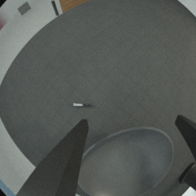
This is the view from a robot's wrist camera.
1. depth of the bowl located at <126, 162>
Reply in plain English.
The z-distance from the camera to the bowl located at <126, 162> is 11.6 centimetres.
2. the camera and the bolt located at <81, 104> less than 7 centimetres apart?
nope
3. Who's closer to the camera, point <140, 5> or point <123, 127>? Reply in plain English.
In this photo, of point <140, 5> and point <123, 127>, the one closer to the camera is point <123, 127>.
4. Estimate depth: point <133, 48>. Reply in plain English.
Relative to the camera, point <133, 48> sits at a depth of 13.6 centimetres.
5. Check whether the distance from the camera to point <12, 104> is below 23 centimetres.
yep
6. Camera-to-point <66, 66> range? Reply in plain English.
Along the camera's viewing axis, point <66, 66> is 13.3 centimetres out.
